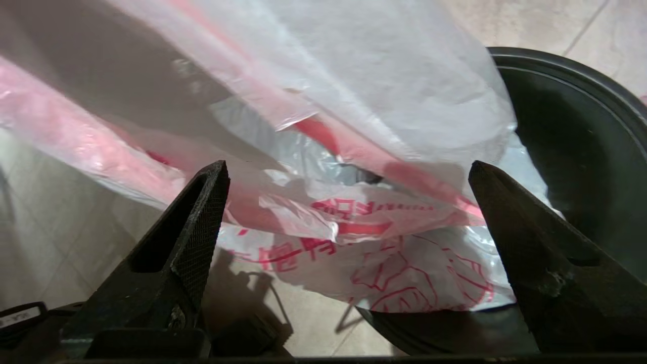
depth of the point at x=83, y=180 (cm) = 72.0
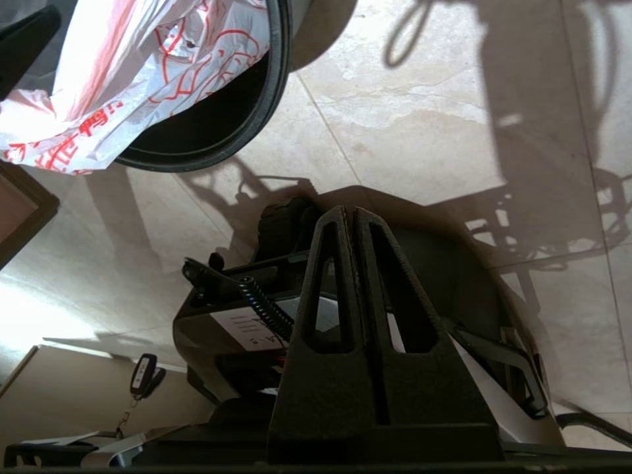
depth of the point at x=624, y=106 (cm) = 48.9
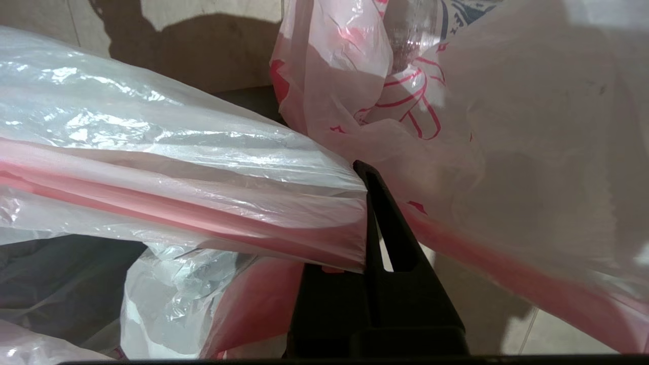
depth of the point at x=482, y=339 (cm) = 39.6
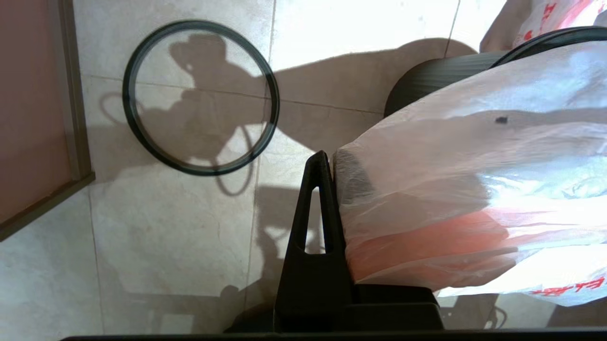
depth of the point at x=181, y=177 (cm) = 56.9
